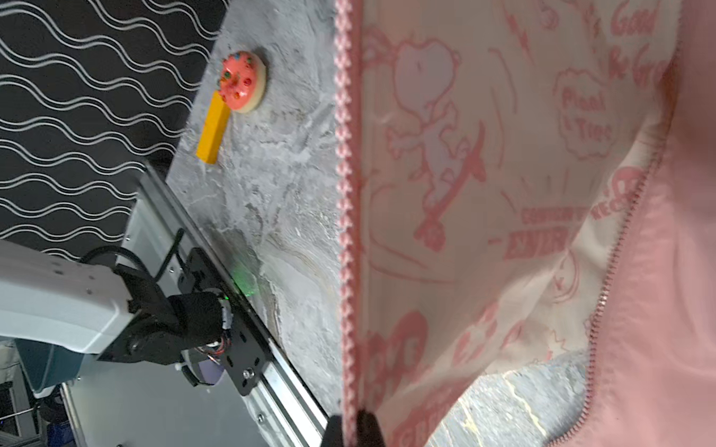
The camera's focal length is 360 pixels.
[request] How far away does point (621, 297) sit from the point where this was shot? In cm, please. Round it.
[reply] 23
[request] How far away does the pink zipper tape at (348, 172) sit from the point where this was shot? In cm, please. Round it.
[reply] 8
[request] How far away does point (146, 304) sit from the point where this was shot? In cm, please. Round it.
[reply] 36
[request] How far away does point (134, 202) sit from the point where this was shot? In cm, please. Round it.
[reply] 62
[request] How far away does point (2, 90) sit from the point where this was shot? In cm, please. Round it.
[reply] 43
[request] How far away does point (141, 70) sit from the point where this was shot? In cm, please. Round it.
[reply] 52
